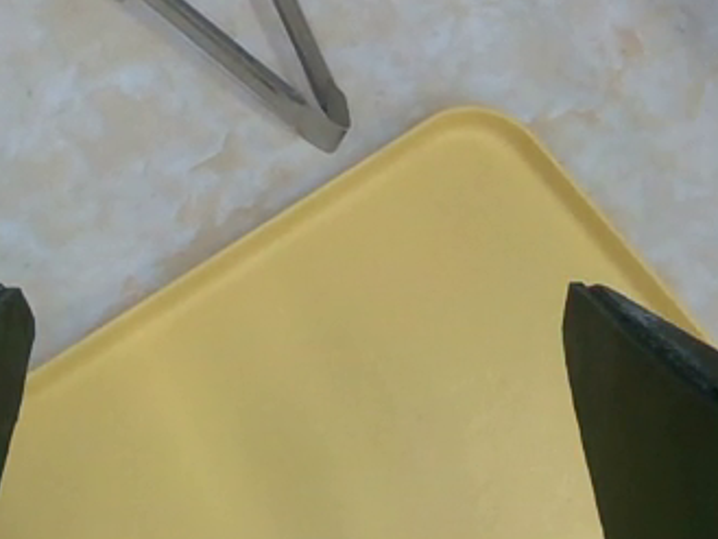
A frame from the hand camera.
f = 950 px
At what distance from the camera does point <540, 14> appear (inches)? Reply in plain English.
Point <540, 14> lies at roughly 18.5 inches from the camera.

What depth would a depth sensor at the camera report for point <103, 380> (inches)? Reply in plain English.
From the lens, point <103, 380> is about 14.3 inches away.

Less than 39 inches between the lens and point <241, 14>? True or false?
True

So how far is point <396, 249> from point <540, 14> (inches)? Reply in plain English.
The distance separating point <396, 249> and point <540, 14> is roughly 6.1 inches.

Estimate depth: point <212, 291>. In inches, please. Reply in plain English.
Point <212, 291> lies at roughly 15.1 inches from the camera.

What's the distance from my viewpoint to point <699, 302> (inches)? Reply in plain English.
The picture puts point <699, 302> at a depth of 17.0 inches.

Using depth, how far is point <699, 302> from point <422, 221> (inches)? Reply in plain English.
In the real scene, point <699, 302> and point <422, 221> are separated by 5.1 inches, point to point.

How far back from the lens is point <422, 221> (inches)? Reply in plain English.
In this image, the depth of point <422, 221> is roughly 16.3 inches.

